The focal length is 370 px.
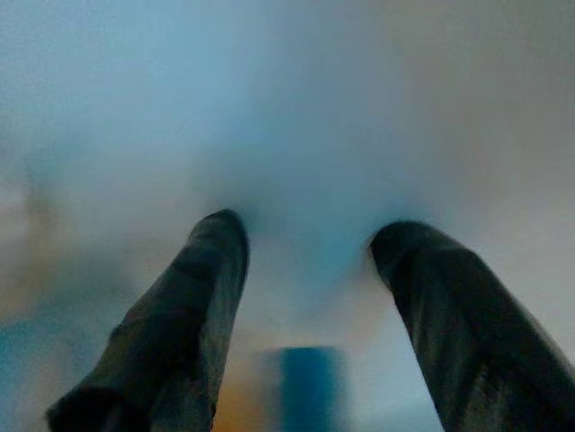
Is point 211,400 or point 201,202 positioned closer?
point 211,400

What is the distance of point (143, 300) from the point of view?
0.06m

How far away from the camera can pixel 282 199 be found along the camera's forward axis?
9.4cm

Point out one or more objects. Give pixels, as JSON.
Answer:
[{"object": "blurred blue cap", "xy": [305, 379]}]

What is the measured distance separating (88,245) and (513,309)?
0.10 meters

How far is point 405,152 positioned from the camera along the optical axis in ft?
0.29

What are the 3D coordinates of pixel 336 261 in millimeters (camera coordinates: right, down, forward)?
(14, 13, 100)

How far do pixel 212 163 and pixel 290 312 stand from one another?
4.6 centimetres

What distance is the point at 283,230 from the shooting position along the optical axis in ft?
0.32

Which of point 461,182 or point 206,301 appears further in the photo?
point 461,182

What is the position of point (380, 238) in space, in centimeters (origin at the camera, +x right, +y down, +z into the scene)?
(2.4, 0.6, 9.3)

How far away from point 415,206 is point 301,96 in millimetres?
41

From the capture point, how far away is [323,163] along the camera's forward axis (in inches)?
3.55

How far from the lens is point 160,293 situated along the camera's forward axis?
0.06m

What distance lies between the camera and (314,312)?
10.2 cm

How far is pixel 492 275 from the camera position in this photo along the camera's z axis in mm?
67

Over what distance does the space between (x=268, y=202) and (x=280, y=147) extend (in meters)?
0.01
